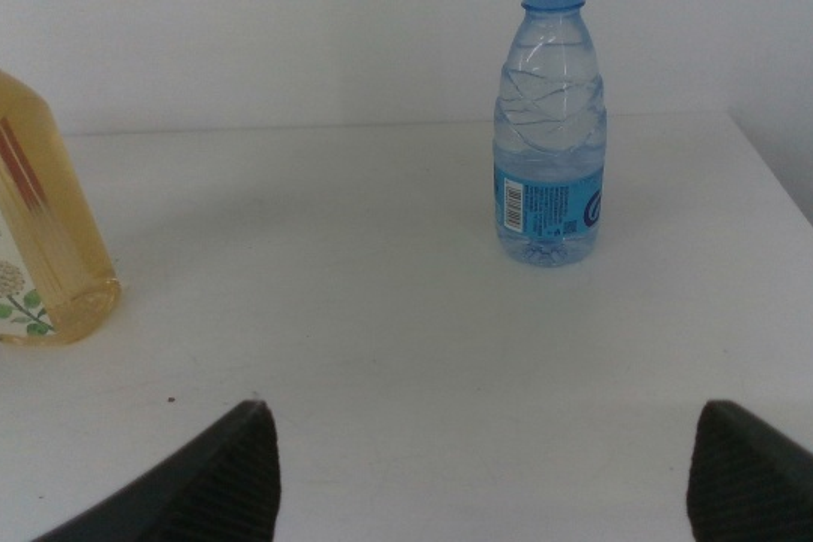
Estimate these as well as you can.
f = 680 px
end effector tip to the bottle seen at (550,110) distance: 27.5cm
